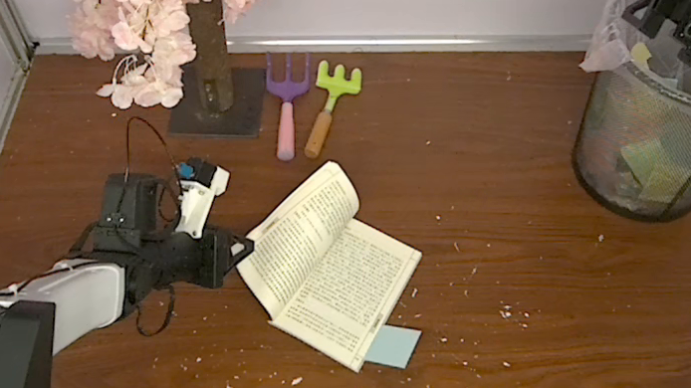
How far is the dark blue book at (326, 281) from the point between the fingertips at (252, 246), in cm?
10.9
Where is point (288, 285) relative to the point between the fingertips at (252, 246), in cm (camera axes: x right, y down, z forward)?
4.7, 4.5, -2.2
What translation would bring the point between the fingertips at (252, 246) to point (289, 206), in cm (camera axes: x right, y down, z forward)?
4.7, -4.9, 1.6
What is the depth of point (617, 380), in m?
0.87
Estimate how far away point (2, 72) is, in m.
1.26
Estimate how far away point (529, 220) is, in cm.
101.8
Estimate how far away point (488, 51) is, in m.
1.24
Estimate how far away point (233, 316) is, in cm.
93.1
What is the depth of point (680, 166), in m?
0.91
